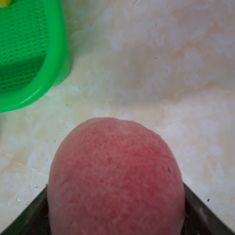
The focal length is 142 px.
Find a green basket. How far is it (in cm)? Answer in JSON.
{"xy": [59, 41], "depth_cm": 13.4}
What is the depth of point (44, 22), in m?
0.228
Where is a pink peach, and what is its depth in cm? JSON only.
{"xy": [115, 173], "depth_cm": 6.1}
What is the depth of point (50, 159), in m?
0.233
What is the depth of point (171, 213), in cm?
6.2
